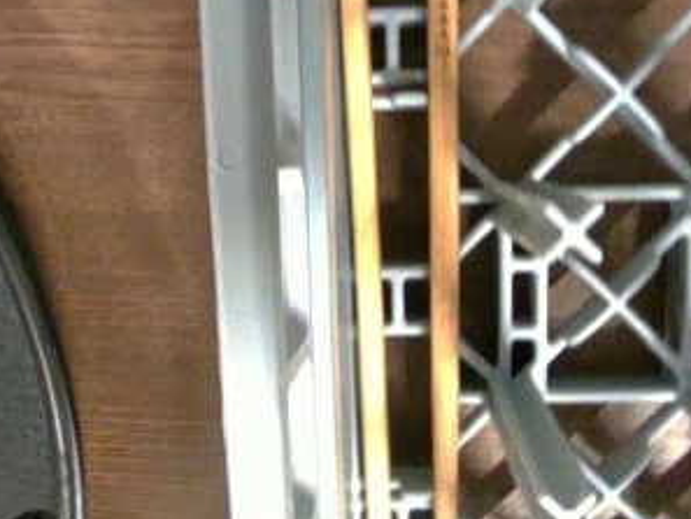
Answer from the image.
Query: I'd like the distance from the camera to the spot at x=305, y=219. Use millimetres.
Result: roughly 157 millimeters
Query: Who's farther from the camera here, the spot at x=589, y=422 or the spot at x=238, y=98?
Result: the spot at x=589, y=422
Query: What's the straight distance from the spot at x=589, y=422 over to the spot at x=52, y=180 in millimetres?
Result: roughly 175 millimeters
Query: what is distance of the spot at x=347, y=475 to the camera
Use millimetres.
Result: roughly 191 millimeters
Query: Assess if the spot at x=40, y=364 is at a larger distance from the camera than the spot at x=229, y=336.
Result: yes
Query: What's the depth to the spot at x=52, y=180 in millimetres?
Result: roughly 232 millimeters
